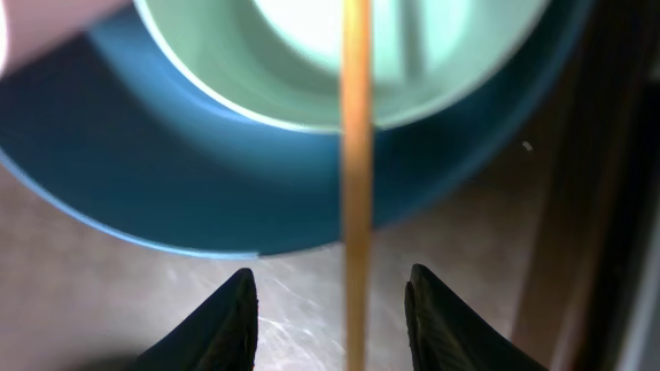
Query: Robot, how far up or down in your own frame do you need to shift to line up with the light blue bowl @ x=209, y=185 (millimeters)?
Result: Up 8 mm.
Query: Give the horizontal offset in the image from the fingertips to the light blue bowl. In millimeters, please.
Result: Left 41 mm.
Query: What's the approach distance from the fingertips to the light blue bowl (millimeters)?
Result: 46 mm.
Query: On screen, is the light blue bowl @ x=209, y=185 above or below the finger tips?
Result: Above.
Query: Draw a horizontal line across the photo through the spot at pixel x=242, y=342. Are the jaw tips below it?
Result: No.
